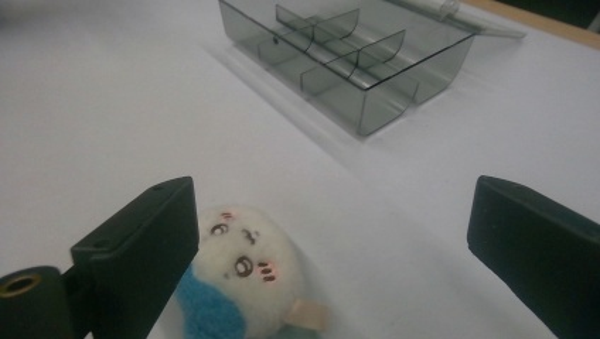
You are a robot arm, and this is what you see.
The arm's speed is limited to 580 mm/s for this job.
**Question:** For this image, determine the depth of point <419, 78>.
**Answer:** 8.5 inches.

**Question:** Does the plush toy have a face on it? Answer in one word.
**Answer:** Yes

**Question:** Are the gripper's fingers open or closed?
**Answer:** The gripper's fingers are open, with a wide gap between them.

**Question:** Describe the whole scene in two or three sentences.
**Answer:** A small white and blue plush toy with a cute face lies on a white surface between two dark gripper fingers. Behind it is a see-through grey plastic tray with dividers, and part of a clear object is visible beside the tray at the top right.

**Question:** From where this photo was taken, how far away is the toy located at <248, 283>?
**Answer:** 4.9 inches.

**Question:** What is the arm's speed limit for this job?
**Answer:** The arm's speed limit is 580 mm/s.

